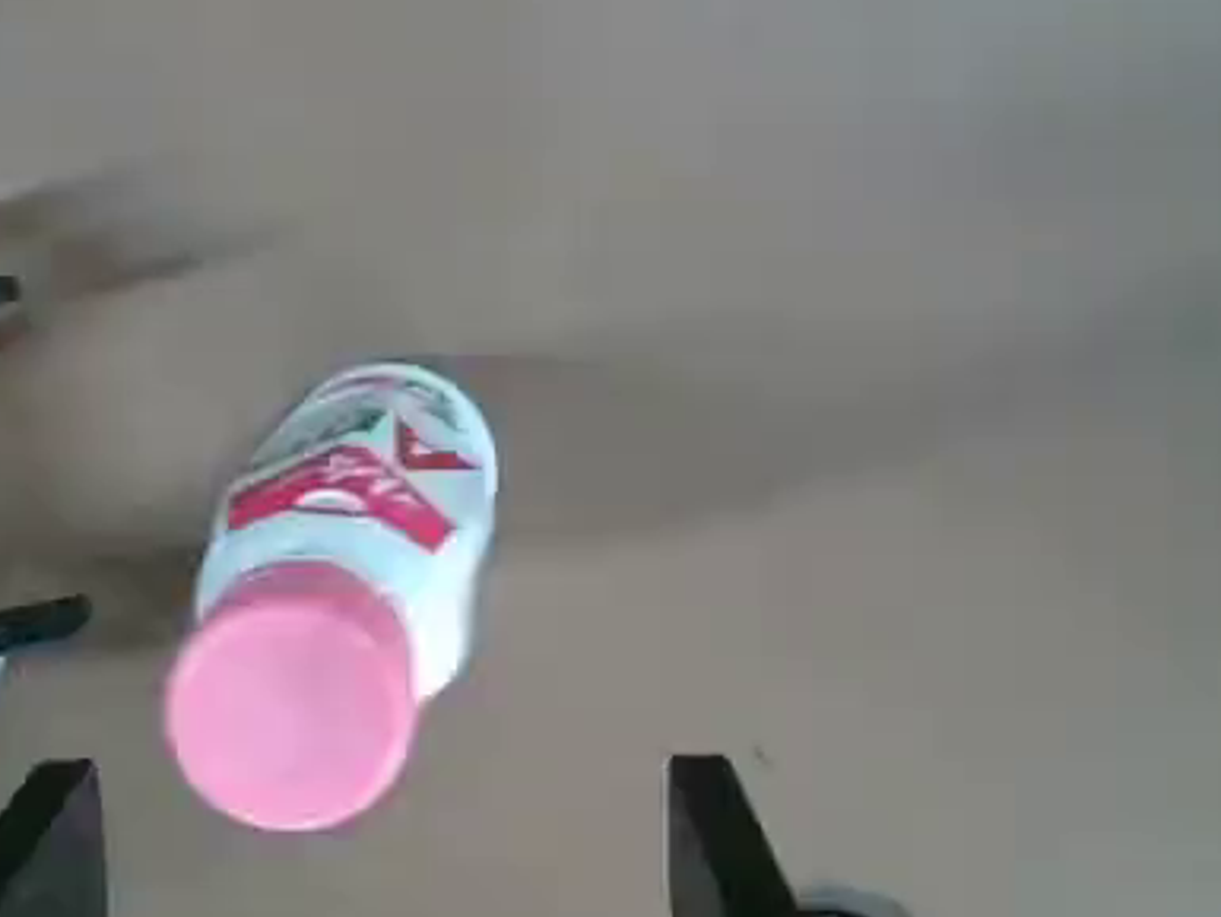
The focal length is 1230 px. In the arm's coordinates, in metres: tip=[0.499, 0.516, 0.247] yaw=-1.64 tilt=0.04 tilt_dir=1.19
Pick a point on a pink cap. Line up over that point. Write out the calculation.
Pink cap: pixel (290, 686)
Where the gripper would land: (419, 674)
Gap right in the picture ≈ -0.020 m
Gap up in the picture ≈ 0.000 m
Picture right, in the arm's axes = (cos(yaw), sin(yaw)) = (cos(-1.64), sin(-1.64)) = (-0.069, -0.998)
Picture up, in the arm's axes = (-sin(yaw), cos(yaw)) = (0.998, -0.069)
Move = gap right × picture right + gap up × picture up = -0.020 × (-0.069, -0.998) + 0.000 × (0.998, -0.069) = (0.001, 0.020) m
Target = tip + move = (0.499, 0.516) + (0.001, 0.020) = (0.500, 0.536) m
Length of the move = √(0.001² + 0.020²) = 0.02002 m
Lined up before moving (within 0.02 m)? 0.02002 ≥ 0.02, so no
